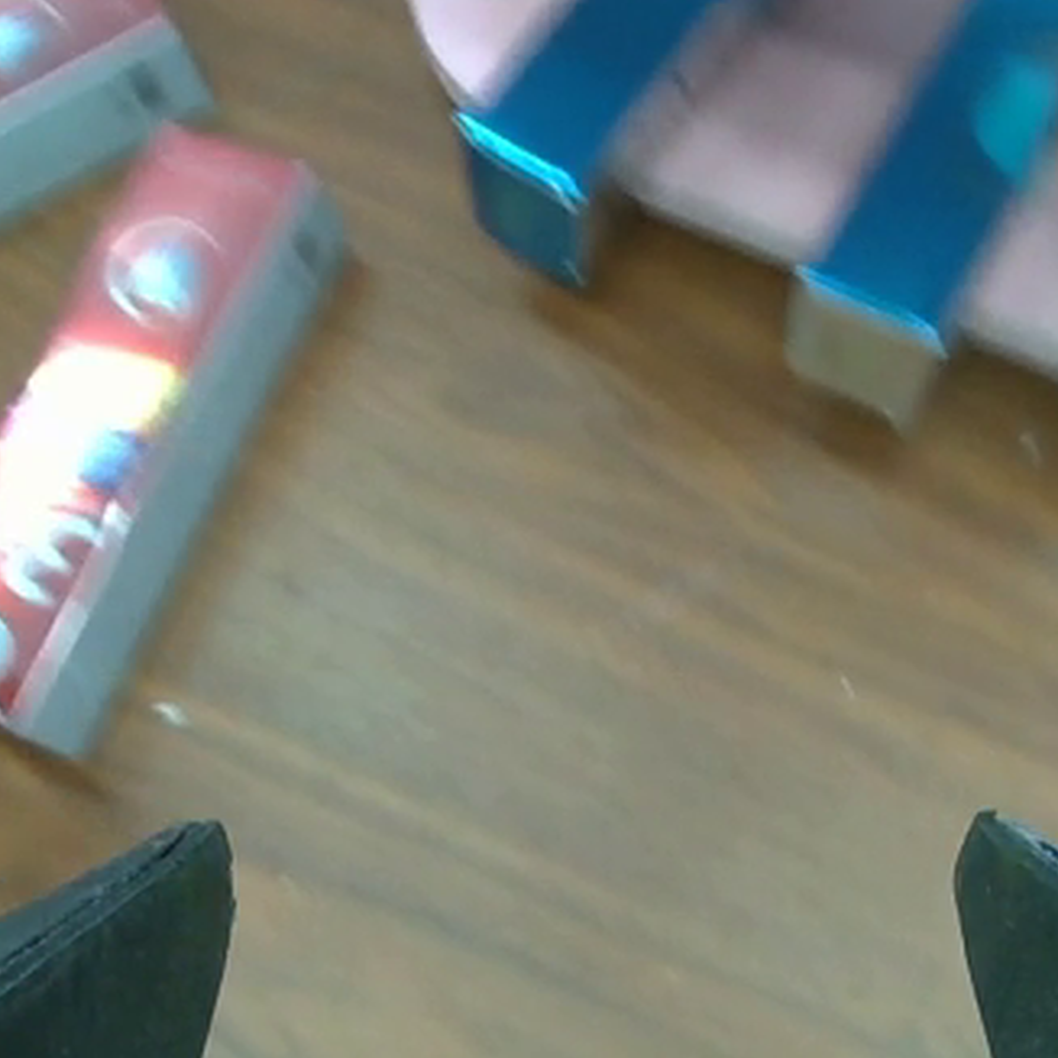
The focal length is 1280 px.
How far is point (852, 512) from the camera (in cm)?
39.6
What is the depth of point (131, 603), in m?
0.384
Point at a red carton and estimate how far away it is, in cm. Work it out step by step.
Location: (33, 587)
Edge pixels: (27, 382), (219, 482)
Apparent size = √((219 - 27)² + (482 - 382)²) = 216 px
Actual size ≈ 6.2 cm
Depth = focal length · actual size / apparent size = 1280 · 6.2 / 216 = 36.7 cm
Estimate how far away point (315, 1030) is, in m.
0.366
